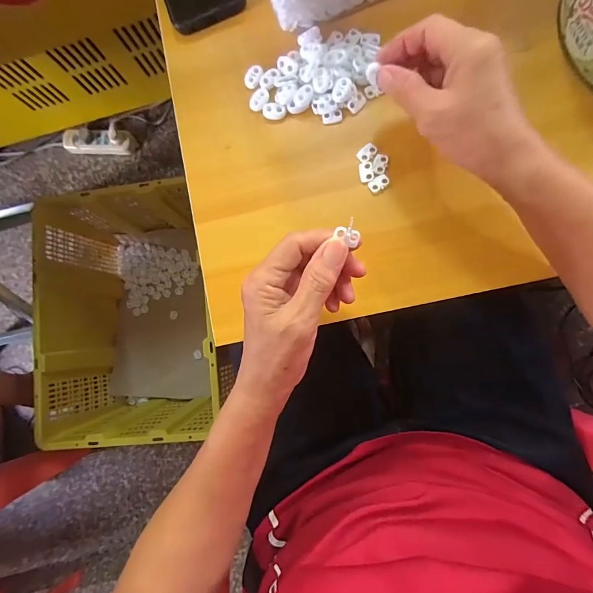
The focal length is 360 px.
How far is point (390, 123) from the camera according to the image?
34.0 centimetres

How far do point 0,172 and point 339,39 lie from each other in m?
1.072

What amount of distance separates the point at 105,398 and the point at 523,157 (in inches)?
34.99

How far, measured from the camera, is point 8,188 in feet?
3.252

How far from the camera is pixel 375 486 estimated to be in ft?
1.153

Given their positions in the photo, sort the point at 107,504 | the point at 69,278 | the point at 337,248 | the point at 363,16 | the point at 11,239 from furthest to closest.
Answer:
1. the point at 11,239
2. the point at 107,504
3. the point at 69,278
4. the point at 363,16
5. the point at 337,248

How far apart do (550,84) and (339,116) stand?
0.609 feet

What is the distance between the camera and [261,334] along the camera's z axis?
9.89 inches

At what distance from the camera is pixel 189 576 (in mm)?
277

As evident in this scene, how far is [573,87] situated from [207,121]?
33.4cm

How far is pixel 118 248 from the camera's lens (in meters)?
0.901

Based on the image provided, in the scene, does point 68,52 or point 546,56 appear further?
point 68,52

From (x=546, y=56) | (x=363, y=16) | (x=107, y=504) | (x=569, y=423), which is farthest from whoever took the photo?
(x=107, y=504)

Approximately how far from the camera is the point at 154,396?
87.3cm

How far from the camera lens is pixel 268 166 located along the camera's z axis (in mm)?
360

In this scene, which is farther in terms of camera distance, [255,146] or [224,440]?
[255,146]

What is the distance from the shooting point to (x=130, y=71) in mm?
831

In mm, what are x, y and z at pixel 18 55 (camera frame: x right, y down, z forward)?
(-578, -501, 753)

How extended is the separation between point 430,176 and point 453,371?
25.4 centimetres

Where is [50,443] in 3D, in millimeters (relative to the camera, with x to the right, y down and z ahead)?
(-435, 260, 642)

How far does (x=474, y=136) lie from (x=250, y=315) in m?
0.199

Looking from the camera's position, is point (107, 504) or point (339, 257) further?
point (107, 504)

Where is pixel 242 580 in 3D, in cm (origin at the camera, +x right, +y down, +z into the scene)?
(-6.0, 31.6, 40.3)
